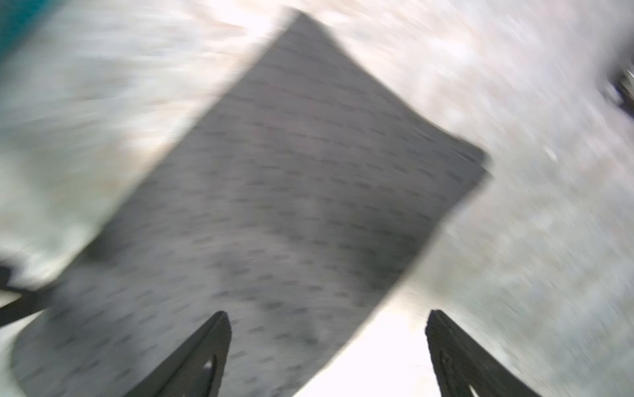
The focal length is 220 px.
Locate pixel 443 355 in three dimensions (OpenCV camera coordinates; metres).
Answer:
(0.045, 0.055, 0.082)

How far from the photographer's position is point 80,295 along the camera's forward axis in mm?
206

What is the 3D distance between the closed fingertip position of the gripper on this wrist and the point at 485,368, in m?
0.06

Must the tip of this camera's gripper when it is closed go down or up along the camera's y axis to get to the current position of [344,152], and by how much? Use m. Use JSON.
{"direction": "up", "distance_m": 0.094}

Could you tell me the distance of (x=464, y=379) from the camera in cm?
7.1

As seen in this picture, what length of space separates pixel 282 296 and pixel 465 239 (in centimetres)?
18.2

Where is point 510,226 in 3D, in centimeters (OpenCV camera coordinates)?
(18.6, 2.7, 21.8)

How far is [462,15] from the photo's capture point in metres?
0.26

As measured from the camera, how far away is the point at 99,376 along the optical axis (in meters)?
0.20

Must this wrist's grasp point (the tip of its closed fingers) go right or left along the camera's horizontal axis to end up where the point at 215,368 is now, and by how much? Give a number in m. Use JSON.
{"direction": "left", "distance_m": 0.042}

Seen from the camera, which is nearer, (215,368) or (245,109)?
(215,368)

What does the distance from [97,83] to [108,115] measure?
1.62 inches

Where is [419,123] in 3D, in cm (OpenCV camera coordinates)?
(10.6, -7.3, 23.7)

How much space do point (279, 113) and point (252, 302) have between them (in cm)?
17.8

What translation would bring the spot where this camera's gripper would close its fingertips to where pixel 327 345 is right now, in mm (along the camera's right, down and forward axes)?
(5, 71, 100)

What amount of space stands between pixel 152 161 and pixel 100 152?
2.22 inches

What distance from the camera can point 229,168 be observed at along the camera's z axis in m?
0.23

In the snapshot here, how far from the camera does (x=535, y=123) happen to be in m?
0.24

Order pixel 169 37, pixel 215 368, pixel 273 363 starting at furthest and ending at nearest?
pixel 169 37, pixel 273 363, pixel 215 368

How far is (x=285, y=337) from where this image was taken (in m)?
0.20

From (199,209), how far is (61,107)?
19.1 cm

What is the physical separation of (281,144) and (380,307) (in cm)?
17.6

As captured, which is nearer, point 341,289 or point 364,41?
point 341,289

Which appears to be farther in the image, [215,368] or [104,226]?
[104,226]

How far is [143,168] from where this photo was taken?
0.752 feet

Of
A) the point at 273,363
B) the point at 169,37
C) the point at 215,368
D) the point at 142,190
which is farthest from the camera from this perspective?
the point at 169,37

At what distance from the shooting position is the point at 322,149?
232mm
